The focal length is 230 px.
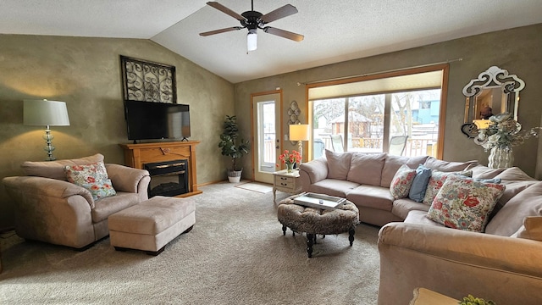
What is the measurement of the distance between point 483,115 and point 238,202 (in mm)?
3799

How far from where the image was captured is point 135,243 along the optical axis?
239cm

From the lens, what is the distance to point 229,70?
521 cm

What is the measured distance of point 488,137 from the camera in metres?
2.83

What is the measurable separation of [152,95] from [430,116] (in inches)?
189

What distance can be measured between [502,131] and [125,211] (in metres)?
4.23

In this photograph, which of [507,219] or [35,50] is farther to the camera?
[35,50]

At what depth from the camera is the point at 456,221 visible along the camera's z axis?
1871mm

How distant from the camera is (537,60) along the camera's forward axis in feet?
8.92

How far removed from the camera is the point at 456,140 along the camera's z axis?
128 inches

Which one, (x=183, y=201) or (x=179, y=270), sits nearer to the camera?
(x=179, y=270)

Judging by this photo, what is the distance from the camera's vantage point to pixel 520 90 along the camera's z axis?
9.27ft

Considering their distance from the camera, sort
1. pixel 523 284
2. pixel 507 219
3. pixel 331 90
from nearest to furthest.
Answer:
1. pixel 523 284
2. pixel 507 219
3. pixel 331 90

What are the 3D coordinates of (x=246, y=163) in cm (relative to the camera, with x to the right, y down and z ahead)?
(-64, 29, 593)

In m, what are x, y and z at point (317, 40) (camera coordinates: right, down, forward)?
(0.72, -1.75, 3.63)

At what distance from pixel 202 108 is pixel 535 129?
537 cm

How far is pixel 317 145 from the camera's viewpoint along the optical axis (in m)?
4.86

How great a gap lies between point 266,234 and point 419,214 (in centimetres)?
167

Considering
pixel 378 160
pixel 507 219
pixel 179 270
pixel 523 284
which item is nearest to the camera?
pixel 523 284

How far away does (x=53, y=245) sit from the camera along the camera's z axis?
8.63 feet

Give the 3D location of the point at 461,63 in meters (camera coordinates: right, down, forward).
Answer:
(2.57, -1.19, 3.13)

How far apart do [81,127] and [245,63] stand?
3.06m

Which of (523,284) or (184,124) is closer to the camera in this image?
(523,284)
